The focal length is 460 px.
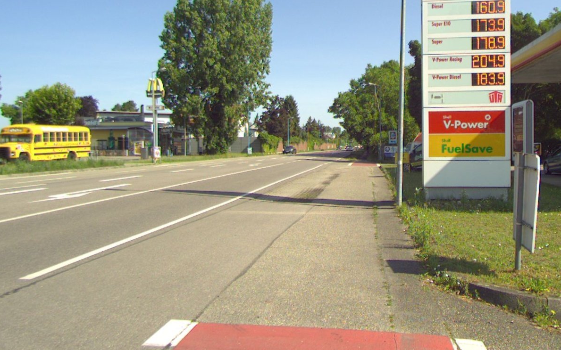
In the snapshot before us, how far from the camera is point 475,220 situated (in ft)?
25.6

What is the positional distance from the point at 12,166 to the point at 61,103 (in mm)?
17987

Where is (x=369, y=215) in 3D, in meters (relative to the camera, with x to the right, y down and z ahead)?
(1.78, 0.79, 9.18)

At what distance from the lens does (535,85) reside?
3910 cm

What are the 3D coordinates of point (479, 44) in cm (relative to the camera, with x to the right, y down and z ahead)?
(463, -293, 1024)

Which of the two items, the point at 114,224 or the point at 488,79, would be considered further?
the point at 488,79

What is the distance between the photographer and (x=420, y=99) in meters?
10.7

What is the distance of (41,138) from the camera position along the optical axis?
114ft

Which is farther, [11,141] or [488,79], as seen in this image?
[11,141]

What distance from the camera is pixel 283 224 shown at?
8238mm

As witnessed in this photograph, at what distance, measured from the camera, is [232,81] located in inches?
2664

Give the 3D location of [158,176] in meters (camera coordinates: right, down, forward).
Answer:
(-4.58, 0.04, 18.33)

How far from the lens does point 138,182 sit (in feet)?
52.6

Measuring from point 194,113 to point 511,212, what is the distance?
64.4m

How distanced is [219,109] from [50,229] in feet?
206

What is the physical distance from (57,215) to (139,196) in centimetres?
299

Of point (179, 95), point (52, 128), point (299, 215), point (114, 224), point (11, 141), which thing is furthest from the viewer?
point (179, 95)

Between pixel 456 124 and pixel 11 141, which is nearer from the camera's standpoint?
pixel 456 124

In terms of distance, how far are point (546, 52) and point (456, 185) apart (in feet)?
34.6

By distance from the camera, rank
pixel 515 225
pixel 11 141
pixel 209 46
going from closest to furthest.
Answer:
pixel 515 225
pixel 11 141
pixel 209 46

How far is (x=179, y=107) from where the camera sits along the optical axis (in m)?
67.0

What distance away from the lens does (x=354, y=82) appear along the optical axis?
2390 inches

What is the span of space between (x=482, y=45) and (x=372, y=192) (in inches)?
198
